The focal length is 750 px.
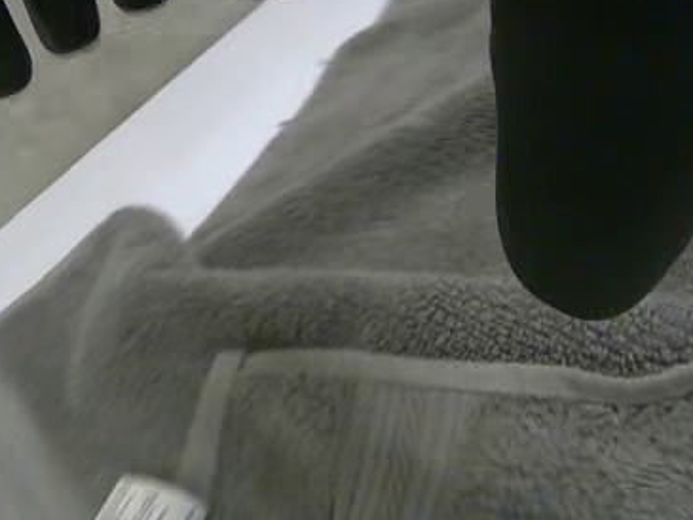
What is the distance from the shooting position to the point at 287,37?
61.7 cm

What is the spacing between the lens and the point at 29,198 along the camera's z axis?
0.61 meters

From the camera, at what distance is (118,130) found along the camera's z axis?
642 mm

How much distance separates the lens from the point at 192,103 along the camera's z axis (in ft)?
1.99

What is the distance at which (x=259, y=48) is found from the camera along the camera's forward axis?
63.1 cm

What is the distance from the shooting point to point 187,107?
1.991 feet

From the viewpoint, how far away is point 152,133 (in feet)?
1.97

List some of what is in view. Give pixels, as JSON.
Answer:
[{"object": "towel", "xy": [500, 492]}]

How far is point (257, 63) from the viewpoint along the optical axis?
1.990 feet
